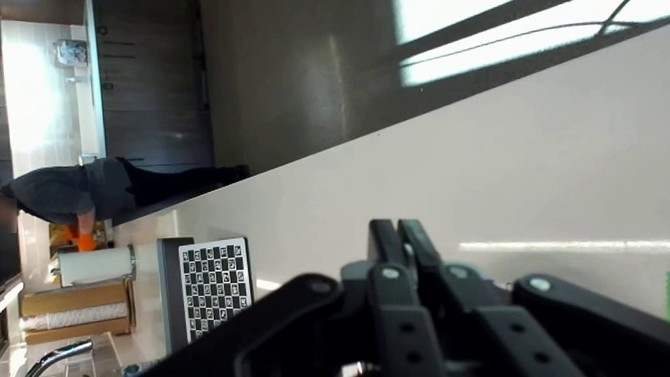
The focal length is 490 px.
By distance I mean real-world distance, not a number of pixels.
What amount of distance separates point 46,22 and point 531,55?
321.3cm

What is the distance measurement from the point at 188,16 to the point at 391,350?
149.08 inches

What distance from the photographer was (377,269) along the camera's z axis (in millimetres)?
130

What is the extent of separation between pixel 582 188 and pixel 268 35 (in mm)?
2536

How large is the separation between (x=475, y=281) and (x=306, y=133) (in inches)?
87.58

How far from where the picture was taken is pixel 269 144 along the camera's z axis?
2.724 metres

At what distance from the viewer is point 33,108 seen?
3139 millimetres

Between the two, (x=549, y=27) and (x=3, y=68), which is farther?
(x=3, y=68)

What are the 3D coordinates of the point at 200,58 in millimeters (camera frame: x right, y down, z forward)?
(-959, -927, 3496)

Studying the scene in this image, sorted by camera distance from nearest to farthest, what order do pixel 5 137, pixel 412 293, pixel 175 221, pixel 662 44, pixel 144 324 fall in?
pixel 412 293 < pixel 662 44 < pixel 175 221 < pixel 144 324 < pixel 5 137

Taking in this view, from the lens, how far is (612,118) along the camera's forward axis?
0.842 ft

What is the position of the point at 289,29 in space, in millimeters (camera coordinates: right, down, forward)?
(-225, -774, 2421)

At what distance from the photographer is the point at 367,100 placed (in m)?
1.864

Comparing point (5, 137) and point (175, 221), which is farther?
point (5, 137)

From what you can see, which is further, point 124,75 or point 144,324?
point 124,75

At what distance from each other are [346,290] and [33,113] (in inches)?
143.28

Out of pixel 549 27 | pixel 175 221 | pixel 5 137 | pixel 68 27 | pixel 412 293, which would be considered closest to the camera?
pixel 412 293

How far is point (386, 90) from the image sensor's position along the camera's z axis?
1.761m

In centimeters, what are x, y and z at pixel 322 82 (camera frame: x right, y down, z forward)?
(-5.7, -46.0, 216.6)

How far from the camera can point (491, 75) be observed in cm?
136.1

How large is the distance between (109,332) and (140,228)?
610 millimetres

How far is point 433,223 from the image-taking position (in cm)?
37.9

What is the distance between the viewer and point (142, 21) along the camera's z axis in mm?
3362
